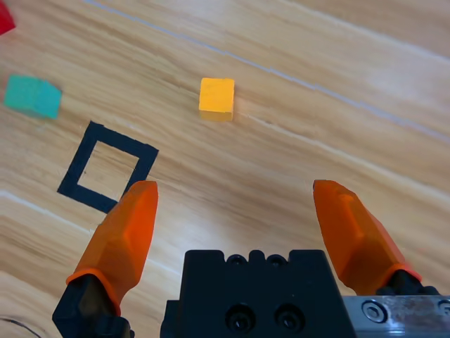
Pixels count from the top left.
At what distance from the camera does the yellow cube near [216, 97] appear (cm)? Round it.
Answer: 32 cm
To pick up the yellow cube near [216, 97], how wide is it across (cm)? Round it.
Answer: 4 cm
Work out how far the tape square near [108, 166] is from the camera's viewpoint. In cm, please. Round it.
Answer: 36 cm
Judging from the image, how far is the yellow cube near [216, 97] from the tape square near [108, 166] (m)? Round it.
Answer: 0.17 m
